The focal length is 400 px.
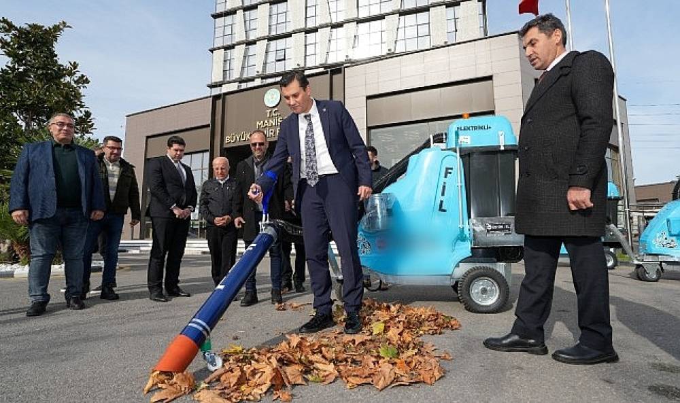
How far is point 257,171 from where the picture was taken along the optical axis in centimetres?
488

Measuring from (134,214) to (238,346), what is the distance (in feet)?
12.9

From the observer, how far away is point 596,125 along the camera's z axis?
2307 millimetres

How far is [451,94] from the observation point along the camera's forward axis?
19.7 metres

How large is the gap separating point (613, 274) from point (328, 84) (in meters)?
18.0

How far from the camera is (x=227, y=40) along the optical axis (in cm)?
3612

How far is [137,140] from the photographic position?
31531 millimetres

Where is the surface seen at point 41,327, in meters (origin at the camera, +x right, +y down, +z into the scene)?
(-2.56, 1.08, 3.40)

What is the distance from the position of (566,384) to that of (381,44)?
30815 mm

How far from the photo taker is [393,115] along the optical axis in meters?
21.0

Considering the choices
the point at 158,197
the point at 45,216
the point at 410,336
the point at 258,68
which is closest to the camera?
the point at 410,336

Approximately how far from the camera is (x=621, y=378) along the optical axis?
83.4 inches

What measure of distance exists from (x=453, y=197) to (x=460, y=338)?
1523mm

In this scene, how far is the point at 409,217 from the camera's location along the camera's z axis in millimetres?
4059

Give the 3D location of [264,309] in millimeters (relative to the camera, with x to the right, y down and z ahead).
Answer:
(-797, 1136, 4184)

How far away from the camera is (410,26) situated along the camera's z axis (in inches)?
1163

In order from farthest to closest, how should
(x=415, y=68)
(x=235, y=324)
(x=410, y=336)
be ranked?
(x=415, y=68) → (x=235, y=324) → (x=410, y=336)

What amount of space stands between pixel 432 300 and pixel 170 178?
356 centimetres

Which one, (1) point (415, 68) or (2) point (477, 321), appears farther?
(1) point (415, 68)

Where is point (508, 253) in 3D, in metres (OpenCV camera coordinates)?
(1.78, 0.55, 4.19)

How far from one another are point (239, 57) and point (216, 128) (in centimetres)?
1130

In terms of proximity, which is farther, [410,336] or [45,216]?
[45,216]

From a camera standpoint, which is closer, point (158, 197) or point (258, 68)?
point (158, 197)
